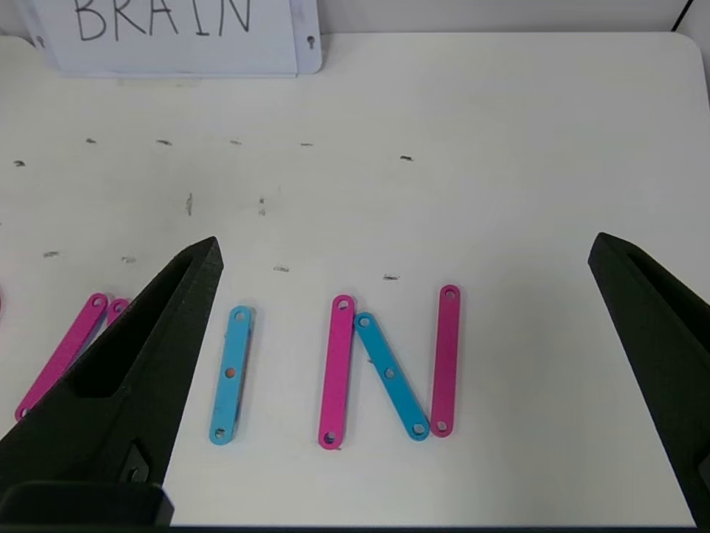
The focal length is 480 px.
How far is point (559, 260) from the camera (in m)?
0.428
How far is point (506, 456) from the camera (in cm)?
37.8
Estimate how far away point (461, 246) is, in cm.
44.3
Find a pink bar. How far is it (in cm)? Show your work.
Location: (343, 304)
Opposite edges: (329, 449), (343, 295)
Span in the image = sqrt((343 - 329)^2 + (449 - 295)^2) = 155 px
True span: about 13.0 cm
Depth = focal length * true span / span in the image = 480 * 13.0 / 155 = 40.3 cm
